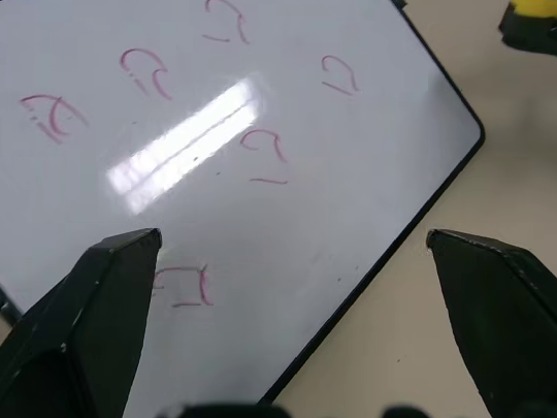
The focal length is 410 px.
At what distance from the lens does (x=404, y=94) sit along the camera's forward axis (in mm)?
285

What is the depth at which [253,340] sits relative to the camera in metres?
0.19

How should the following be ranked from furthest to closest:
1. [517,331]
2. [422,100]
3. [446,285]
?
[422,100] → [446,285] → [517,331]

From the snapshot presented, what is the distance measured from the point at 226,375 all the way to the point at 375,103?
0.19 meters

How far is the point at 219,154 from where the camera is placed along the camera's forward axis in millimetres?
211

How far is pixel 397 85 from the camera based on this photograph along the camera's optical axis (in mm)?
284

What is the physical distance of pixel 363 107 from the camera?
10.40 inches

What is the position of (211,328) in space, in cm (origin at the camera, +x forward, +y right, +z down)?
(18.6, -3.1, 5.5)

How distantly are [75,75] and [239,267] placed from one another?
12.1cm

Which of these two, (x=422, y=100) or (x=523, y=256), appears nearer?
(x=523, y=256)

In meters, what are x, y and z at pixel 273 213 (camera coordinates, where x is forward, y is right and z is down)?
(0.216, -0.003, 0.002)

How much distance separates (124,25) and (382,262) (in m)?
0.19

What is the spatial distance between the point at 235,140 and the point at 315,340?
11.2 cm

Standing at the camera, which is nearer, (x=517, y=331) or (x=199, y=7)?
(x=517, y=331)

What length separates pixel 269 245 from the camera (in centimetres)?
21.1

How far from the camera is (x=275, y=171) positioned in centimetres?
22.3

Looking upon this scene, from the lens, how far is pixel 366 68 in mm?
273

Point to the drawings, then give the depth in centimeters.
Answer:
(264, 150), 22.3 centimeters
